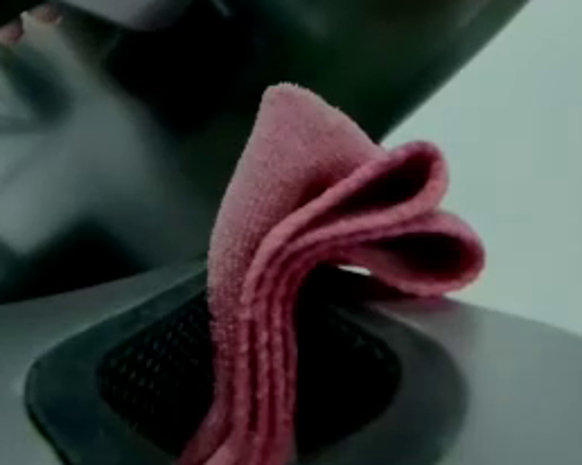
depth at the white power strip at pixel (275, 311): Not found.
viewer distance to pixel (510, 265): 0.199 m.
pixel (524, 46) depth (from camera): 0.202 m.
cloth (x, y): (298, 253)
